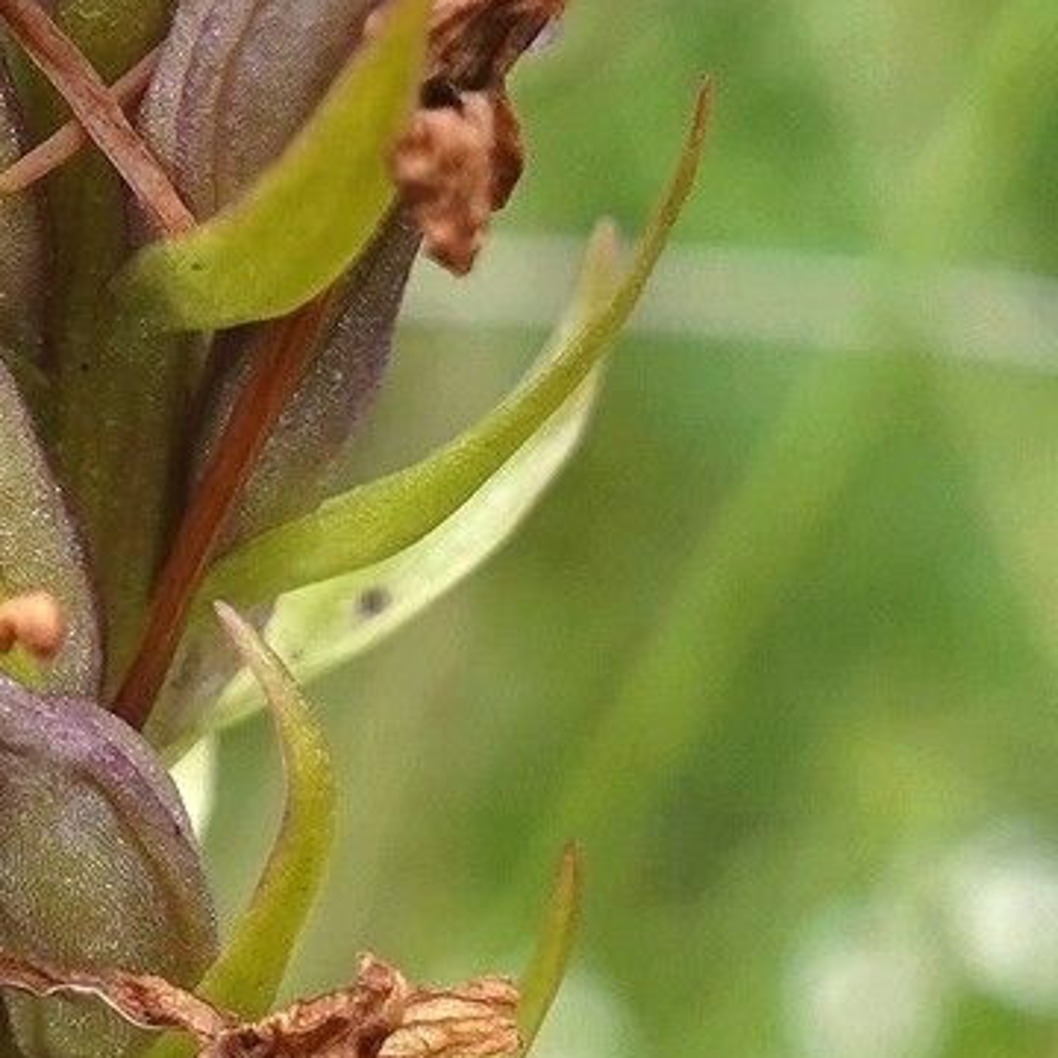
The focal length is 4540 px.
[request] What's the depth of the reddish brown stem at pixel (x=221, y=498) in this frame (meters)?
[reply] About 0.091 m.
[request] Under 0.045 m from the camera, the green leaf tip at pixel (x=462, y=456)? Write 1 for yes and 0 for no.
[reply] 0
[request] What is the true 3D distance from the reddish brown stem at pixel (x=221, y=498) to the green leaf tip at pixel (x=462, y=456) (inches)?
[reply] About 0.2 in.
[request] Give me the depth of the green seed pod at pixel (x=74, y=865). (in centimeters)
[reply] About 8.8 cm.
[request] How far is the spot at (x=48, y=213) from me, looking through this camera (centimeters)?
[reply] About 9.2 cm.
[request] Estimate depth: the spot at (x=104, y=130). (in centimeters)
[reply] About 8.9 cm.
